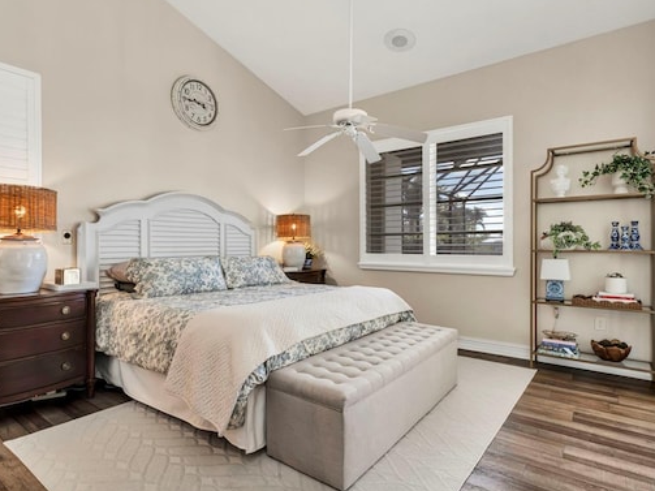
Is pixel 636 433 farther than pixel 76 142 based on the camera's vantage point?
No

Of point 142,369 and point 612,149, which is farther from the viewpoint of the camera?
point 612,149

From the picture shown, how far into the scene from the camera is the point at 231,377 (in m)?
2.15

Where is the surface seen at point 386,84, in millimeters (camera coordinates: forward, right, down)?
(4892, 711, -1961)

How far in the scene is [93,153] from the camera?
3620 mm

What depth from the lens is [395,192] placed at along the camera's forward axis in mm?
5032

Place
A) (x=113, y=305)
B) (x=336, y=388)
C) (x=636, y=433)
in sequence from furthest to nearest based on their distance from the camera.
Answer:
(x=113, y=305) → (x=636, y=433) → (x=336, y=388)

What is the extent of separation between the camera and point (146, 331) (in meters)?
2.78

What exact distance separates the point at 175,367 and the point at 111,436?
609mm

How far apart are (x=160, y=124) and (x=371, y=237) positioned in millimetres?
2782

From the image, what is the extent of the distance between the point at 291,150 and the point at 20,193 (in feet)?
11.4

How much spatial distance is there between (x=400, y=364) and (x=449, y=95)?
11.0 ft

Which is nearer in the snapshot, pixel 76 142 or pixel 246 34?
pixel 76 142

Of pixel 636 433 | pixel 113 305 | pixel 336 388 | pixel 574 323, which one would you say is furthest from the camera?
pixel 574 323

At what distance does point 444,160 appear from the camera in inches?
182

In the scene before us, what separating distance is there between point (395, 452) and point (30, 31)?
4.09m

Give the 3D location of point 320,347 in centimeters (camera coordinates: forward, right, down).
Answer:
(259, -4, 65)

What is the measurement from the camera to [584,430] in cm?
258

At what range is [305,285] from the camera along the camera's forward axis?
4.16 meters

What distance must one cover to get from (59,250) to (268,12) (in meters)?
3.04

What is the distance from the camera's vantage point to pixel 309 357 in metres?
2.48

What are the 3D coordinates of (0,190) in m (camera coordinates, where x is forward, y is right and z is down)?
(2.74, -2.23, -0.37)

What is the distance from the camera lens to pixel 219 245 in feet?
15.3
